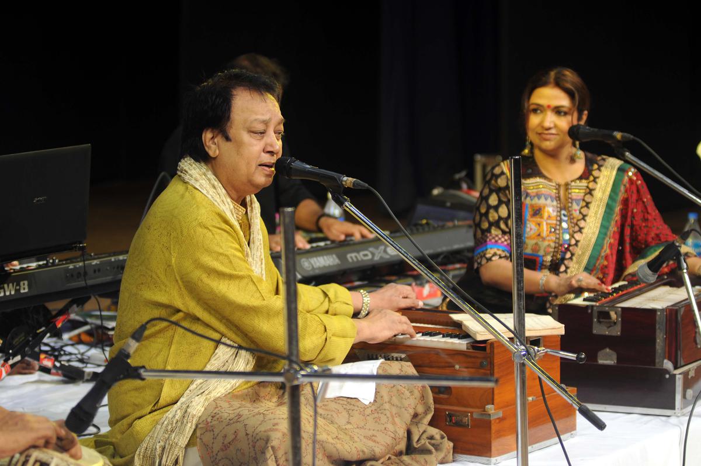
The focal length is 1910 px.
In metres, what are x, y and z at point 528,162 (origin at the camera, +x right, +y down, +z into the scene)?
(0.76, -0.30, 8.19)

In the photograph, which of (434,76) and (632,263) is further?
(434,76)

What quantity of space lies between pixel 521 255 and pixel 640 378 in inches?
93.6

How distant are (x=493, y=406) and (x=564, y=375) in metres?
1.34

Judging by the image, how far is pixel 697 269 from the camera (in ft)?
25.3

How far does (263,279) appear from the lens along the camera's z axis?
579 centimetres

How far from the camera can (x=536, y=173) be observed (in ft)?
26.6

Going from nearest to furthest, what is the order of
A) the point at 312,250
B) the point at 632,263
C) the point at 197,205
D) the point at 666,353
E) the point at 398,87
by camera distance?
the point at 197,205
the point at 666,353
the point at 632,263
the point at 312,250
the point at 398,87

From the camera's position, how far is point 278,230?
10648 mm

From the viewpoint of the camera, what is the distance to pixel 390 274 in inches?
432

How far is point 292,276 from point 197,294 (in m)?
1.67

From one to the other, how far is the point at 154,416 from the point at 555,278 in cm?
259

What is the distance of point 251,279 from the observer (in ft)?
17.9

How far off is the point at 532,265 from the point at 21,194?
7.56 feet

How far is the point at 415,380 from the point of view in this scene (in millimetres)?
3641

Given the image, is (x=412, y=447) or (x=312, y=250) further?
(x=312, y=250)

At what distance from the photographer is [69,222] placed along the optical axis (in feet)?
24.0

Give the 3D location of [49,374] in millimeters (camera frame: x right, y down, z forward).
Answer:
(-1339, 629, 8500)

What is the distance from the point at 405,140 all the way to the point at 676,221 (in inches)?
109

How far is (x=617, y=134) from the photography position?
6.02 meters

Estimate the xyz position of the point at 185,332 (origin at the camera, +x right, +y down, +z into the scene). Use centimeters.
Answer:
(-47, 28, 544)

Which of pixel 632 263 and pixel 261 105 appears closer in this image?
pixel 261 105

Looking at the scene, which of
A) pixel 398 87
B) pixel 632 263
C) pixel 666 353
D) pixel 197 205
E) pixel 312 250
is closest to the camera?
pixel 197 205
